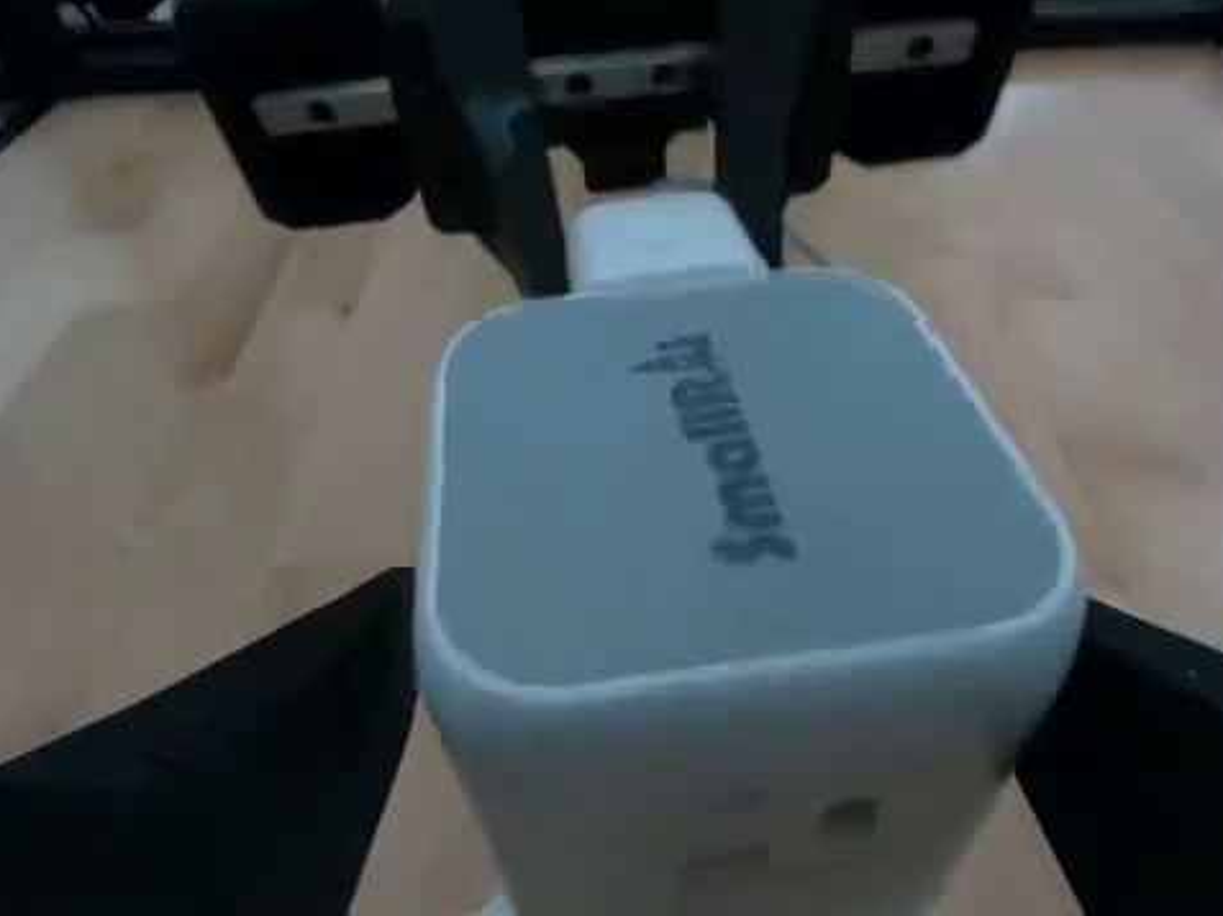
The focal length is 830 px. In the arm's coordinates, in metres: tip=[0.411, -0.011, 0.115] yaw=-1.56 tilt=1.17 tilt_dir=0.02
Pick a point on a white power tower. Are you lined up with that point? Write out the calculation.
White power tower: pixel (732, 481)
Where the gripper would land if lowered vertically: (690, 596)
Gap right in the image ≈ 0.002 m
Gap up in the image ≈ -0.012 m (as if seen from straight overhead; perspective puts the point's pixel above the landing spot)
Image right, in the arm's axes = (cos(yaw), sin(yaw)) = (cos(-1.56), sin(-1.56)) = (0.011, -1.000)
Image up, in the arm's axes = (-sin(yaw), cos(yaw)) = (1.000, 0.011)
Move = gap right × image right + gap up × image up = 0.002 × (0.011, -1.000) + (-0.012) × (1.000, 0.011) = (-0.012, -0.002) m
New position = tip + move = (0.411, -0.011) + (-0.012, -0.002) = (0.399, -0.013) m
Length of the move = √((-0.012)² + (-0.002)²) = 0.012 m
Lined up (within 0.02 m)? 0.012 < 0.02, so yes
